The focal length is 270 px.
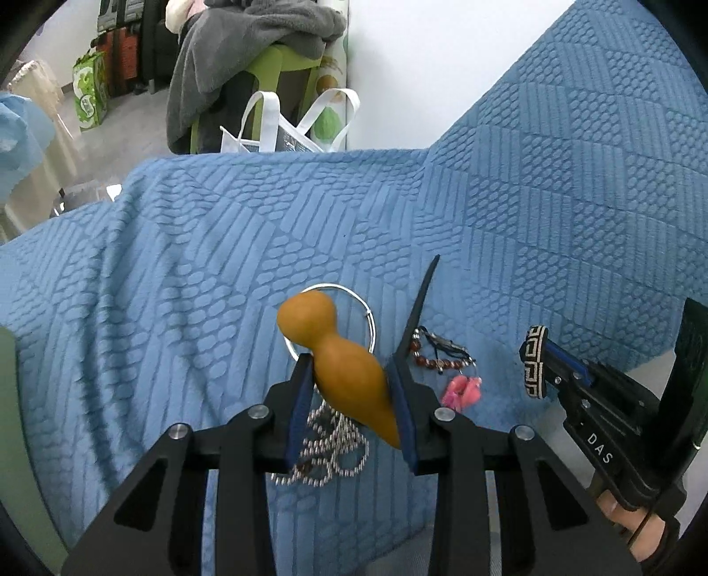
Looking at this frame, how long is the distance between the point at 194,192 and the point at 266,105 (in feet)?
0.609

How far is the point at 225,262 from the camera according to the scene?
0.172 metres

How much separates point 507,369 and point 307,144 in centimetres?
49.1

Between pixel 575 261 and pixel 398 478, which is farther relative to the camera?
pixel 575 261

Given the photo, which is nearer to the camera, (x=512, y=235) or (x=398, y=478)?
(x=398, y=478)

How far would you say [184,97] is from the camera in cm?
43.5

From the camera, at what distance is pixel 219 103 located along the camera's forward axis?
1.666ft

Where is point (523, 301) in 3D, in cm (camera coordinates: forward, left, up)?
(24.9, -18.6, -1.0)

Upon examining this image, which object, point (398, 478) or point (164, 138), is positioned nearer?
point (398, 478)

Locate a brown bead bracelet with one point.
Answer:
(437,354)

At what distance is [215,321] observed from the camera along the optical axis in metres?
0.152

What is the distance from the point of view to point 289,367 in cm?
15.9

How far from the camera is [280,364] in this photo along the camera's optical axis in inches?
6.19

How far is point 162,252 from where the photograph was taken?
0.154 m

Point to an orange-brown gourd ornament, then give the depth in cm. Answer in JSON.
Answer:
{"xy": [336, 359], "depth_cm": 10.8}

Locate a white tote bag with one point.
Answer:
(283, 129)

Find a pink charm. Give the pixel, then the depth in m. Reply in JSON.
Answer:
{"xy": [463, 391], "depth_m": 0.179}

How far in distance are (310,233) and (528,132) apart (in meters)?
0.252

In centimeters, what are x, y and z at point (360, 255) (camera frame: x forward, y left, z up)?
(22.1, -0.9, 3.0)

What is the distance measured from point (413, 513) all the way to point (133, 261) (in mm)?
258

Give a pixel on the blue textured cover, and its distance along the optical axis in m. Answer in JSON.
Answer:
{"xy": [176, 265], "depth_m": 0.155}

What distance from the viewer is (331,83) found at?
0.551 metres
